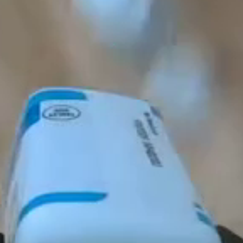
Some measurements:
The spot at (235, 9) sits 37.6 centimetres from the camera.
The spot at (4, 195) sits 40.0 centimetres from the camera.
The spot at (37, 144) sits 10.9 centimetres from the camera.
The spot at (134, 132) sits 11.5 centimetres from the camera.
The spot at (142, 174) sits 10.0 centimetres from the camera.
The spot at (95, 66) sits 40.1 centimetres from the camera.
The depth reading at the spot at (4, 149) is 41.0 centimetres.
